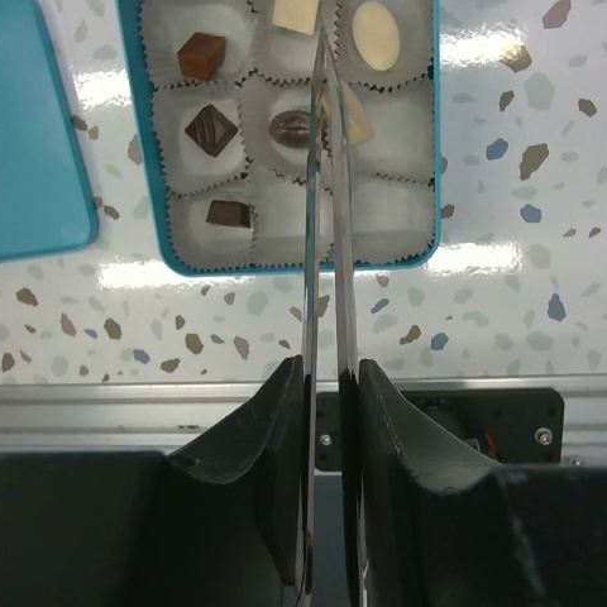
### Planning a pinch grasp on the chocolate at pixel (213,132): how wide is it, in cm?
2.8

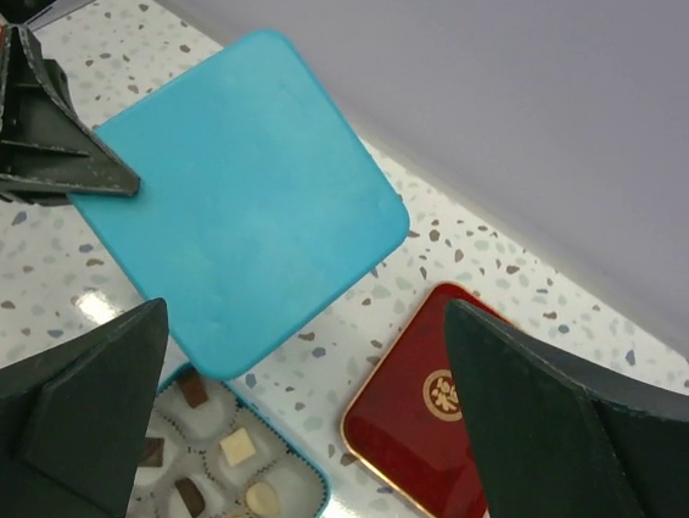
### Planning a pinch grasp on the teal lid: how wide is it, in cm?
17.7

